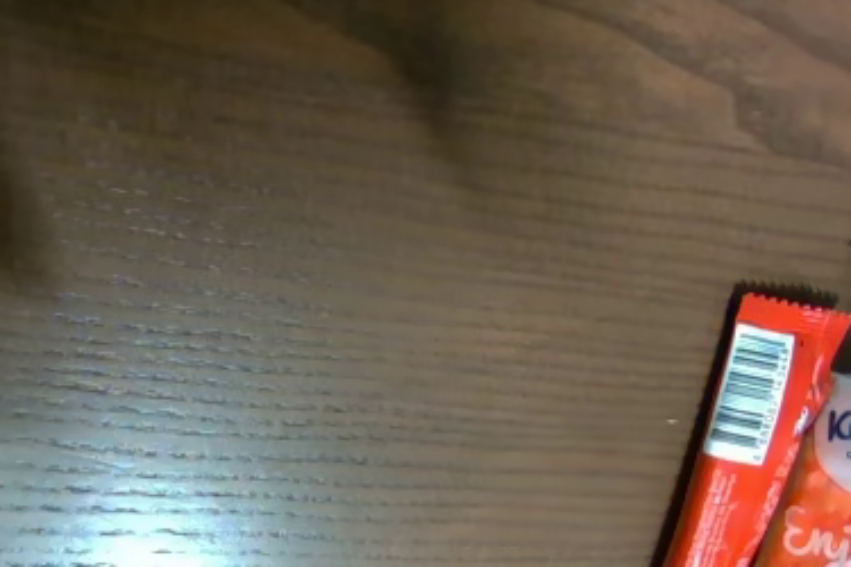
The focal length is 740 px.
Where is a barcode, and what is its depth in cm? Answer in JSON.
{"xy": [752, 386], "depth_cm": 17.9}
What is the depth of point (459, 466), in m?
0.17
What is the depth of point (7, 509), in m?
0.15
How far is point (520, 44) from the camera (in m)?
0.15
